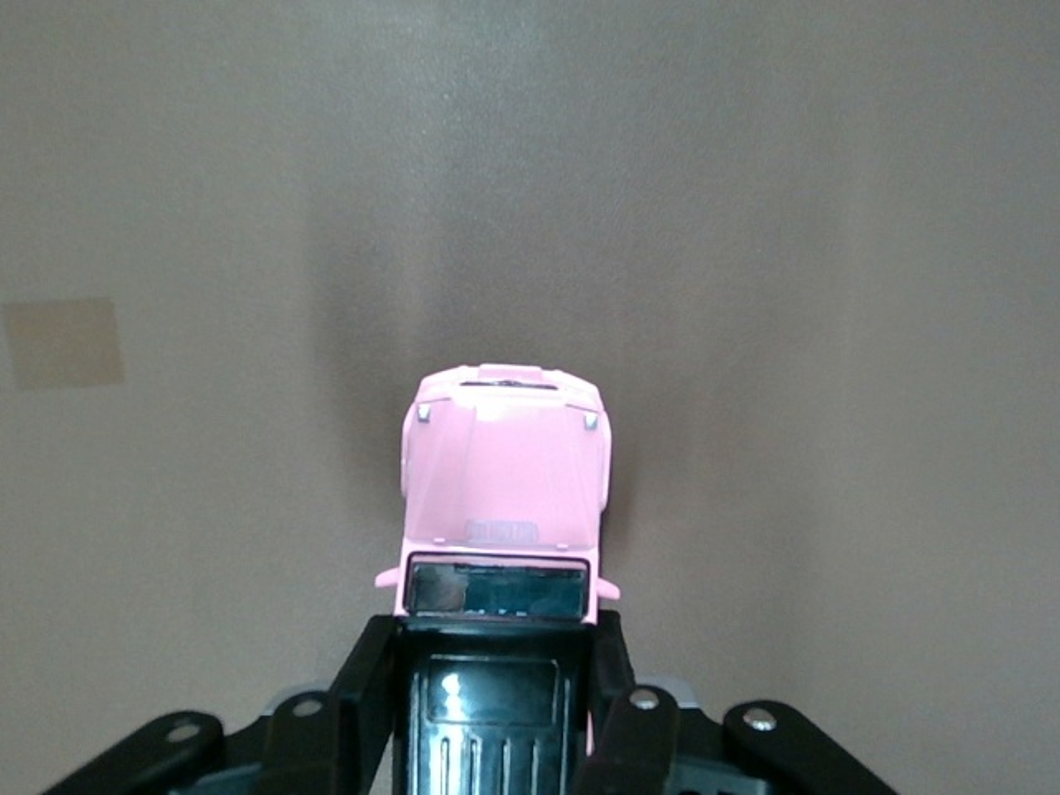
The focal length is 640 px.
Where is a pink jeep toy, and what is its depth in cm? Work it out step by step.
Location: (505, 443)
Edges: (496, 617), (505, 365)
Apparent size = √((505 − 496)² + (617 − 365)²) = 252 px
Physical size ≈ 5.9 cm
Depth = focal length × physical size ÷ apparent size = 640 × 5.9 ÷ 252 = 15.0 cm
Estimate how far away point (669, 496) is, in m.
0.182
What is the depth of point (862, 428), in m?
0.181
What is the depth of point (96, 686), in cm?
18.7
